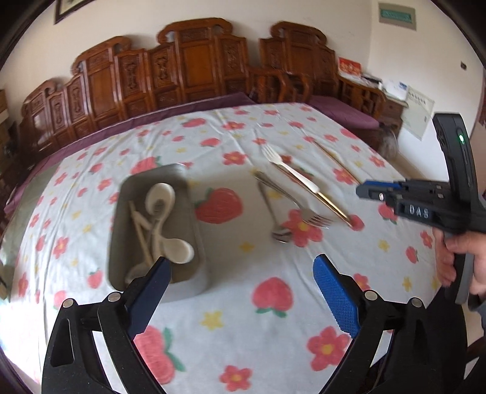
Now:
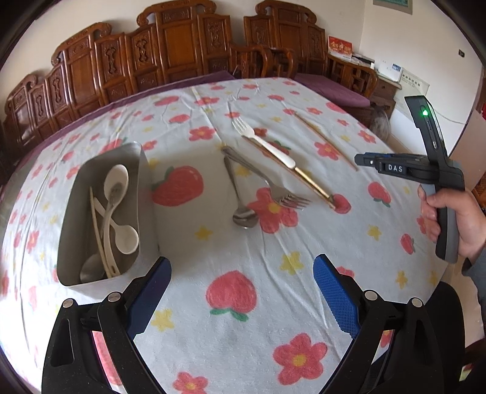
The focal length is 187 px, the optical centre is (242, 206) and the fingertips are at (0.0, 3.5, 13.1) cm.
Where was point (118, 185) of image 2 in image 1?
[160, 201]
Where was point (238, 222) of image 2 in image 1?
[278, 238]
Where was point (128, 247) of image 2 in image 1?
[178, 257]
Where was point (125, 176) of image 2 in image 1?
[169, 194]
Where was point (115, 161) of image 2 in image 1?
[158, 180]
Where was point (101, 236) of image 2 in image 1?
[148, 247]
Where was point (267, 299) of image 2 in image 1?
[301, 299]
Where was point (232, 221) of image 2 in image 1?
[271, 237]
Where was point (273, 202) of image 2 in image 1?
[302, 222]
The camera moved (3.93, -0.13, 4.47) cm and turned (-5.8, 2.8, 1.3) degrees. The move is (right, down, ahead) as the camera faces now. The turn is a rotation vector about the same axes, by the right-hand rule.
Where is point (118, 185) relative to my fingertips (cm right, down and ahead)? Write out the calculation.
Match in image 1: (160, 201)
Lens distortion: too large to triangulate
Depth ≈ 23.9 cm
Right of the camera ≈ -19.0 cm
Down from the camera ≈ -3.2 cm
From the fingertips = (right, down, depth) - fingertips = (-19.0, -3.2, 23.9) - (0.0, 3.5, 13.1) = (-19.0, -6.7, 10.8) cm
Between the fingers? no
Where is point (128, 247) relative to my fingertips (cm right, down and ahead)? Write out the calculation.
Match in image 1: (178, 257)
Lens distortion: too large to triangulate
Depth ≈ 17.5 cm
Right of the camera ≈ -12.6 cm
Down from the camera ≈ 4.5 cm
From the fingertips = (right, down, depth) - fingertips = (-12.6, 4.5, 17.5) - (0.0, 3.5, 13.1) = (-12.6, 1.0, 4.4) cm
Between the fingers? no
